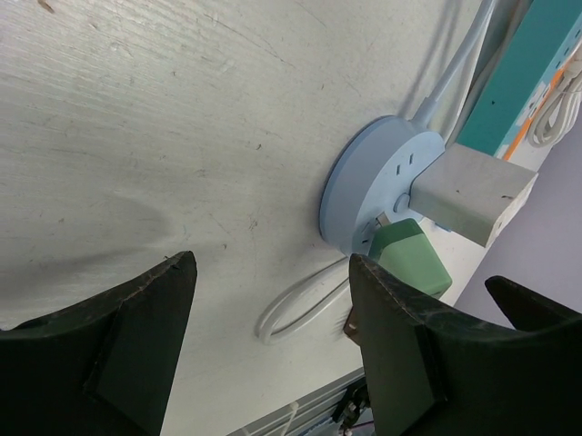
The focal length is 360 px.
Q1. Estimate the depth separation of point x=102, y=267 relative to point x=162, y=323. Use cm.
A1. around 3.6 centimetres

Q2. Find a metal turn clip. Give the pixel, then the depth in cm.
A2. metal turn clip not found

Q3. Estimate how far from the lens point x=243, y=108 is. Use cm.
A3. around 15.4 centimetres

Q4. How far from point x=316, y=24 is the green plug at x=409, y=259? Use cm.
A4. around 12.7 centimetres

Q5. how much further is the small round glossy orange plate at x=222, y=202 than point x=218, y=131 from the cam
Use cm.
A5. not in the image

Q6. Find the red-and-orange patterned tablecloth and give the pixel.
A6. no red-and-orange patterned tablecloth visible

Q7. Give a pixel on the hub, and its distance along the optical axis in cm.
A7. x=368, y=173, 20.4 centimetres

